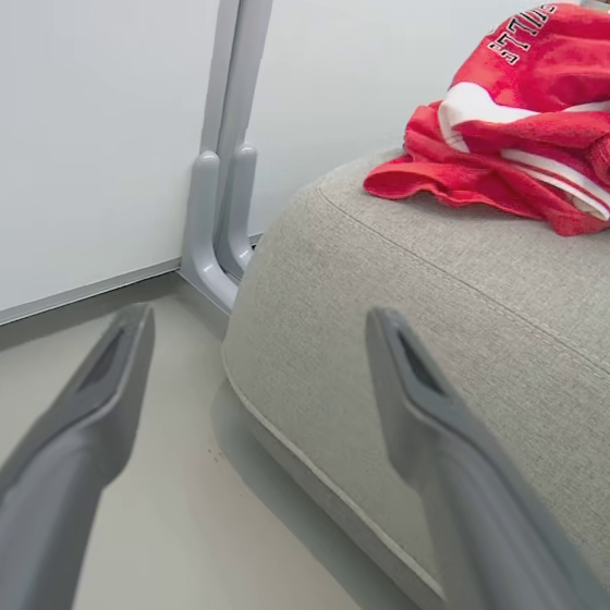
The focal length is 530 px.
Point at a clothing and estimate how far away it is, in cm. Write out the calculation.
Pixel: (557, 125)
Edges: (549, 226), (593, 9)
Apparent span = sqrt((593 - 549)^2 + (226 - 9)^2) = 221 px
Physical span: about 16.1 cm
Depth = focal length * physical span / apparent span = 530 * 16.1 / 221 = 38.6 cm
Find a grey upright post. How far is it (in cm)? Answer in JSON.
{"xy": [231, 138], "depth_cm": 70.2}
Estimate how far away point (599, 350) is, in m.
0.317
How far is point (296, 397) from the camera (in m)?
0.459
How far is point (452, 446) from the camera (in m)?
0.074
